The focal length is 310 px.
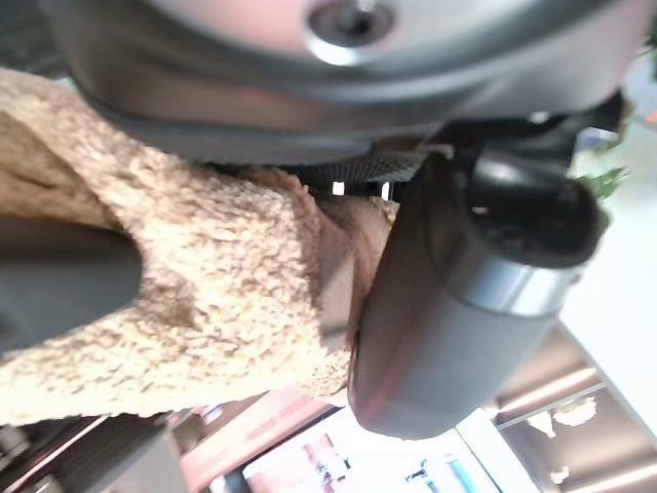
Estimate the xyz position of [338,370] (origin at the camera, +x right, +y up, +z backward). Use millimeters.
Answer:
(-2, -42, -115)

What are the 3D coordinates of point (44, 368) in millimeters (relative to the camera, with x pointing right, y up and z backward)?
(-68, -25, -70)

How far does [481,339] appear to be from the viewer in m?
0.063

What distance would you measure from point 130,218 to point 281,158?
0.129 ft

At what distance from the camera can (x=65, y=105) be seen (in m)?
0.068

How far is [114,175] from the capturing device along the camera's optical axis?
7.2 centimetres

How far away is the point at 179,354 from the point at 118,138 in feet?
0.175

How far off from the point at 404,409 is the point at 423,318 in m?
0.035

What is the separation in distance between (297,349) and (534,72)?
0.260 feet

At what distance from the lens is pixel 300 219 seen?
0.267 feet

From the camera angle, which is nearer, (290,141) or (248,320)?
(290,141)

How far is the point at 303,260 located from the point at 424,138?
4.4cm

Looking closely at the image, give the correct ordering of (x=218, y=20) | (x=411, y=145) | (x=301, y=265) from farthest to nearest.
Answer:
(x=301, y=265) → (x=411, y=145) → (x=218, y=20)

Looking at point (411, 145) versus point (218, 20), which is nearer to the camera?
point (218, 20)

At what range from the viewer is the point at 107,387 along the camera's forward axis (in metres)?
0.077

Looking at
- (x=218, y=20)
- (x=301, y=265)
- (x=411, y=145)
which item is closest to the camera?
(x=218, y=20)

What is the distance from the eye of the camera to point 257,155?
64 mm

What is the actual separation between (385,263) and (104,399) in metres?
0.079

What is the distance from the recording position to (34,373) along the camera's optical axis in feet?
0.224

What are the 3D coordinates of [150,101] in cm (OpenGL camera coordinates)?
(-3.1, 2.5, -5.0)

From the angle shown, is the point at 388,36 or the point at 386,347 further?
the point at 386,347

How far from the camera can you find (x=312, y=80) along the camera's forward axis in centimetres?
4.7

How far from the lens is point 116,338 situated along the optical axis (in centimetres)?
7.7
